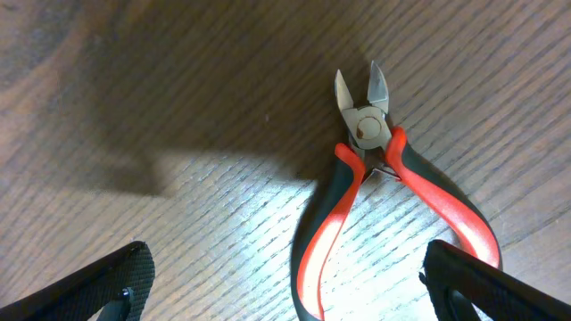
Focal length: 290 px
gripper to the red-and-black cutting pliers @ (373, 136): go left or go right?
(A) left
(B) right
(B) right

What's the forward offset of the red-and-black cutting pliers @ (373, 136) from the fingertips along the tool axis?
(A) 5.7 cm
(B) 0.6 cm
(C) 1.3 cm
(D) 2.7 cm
(D) 2.7 cm

